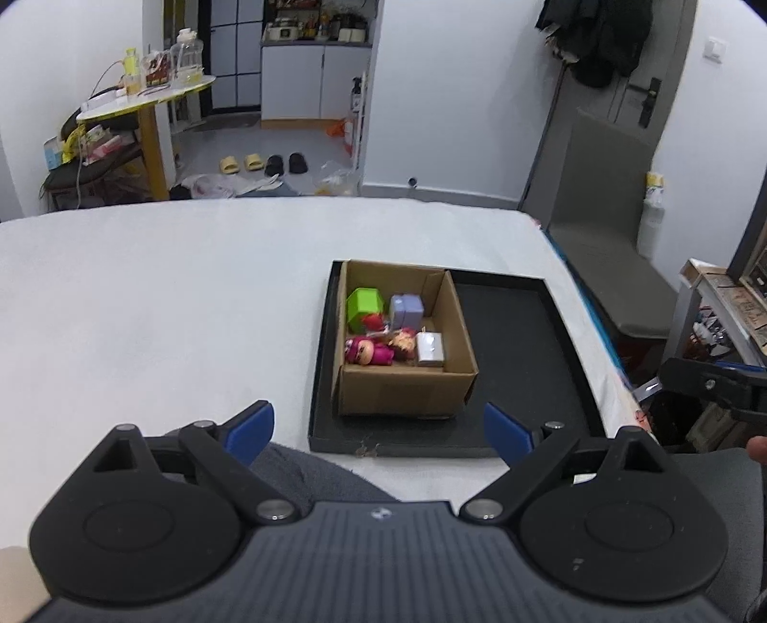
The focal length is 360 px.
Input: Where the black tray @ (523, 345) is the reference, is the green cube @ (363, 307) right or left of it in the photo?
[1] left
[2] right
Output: [1] left
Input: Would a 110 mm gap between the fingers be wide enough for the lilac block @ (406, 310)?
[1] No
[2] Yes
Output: [2] Yes
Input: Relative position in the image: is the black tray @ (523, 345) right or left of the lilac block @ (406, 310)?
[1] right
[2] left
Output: [1] right
